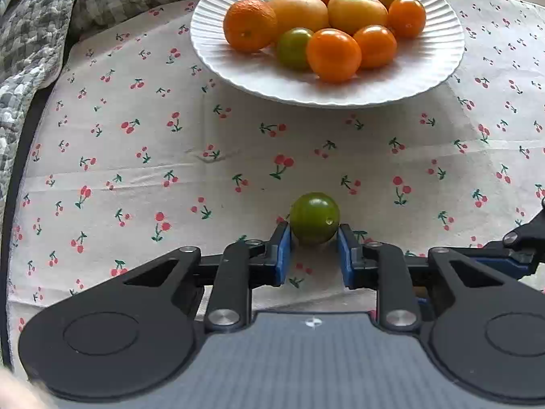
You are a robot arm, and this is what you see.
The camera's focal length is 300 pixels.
1. Which side of the white fluted plate near column 428, row 59 would you tap to send it away from the middle of the picture, left or right?
Left.
2. Sharing only one half of the picture, left or right, which half would mostly leave out the cherry-print cloth near column 151, row 157?
Right.
3. If the hand sits mid-frame, which side of it, left or right, has more room to spare because of the cherry-print cloth near column 151, row 157?
Right.
